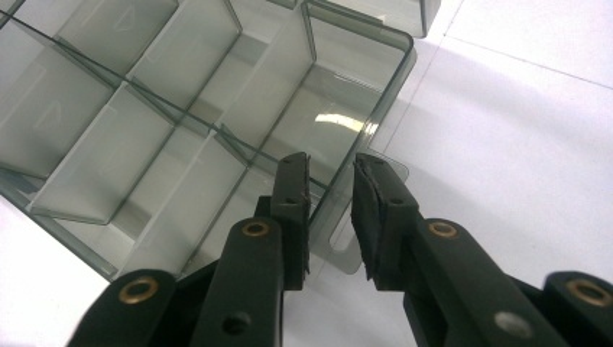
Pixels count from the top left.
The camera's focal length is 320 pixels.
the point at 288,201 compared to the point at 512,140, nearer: The point at 288,201.
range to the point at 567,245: 12.6 cm.
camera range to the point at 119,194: 15.4 cm.
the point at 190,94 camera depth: 16.5 cm.
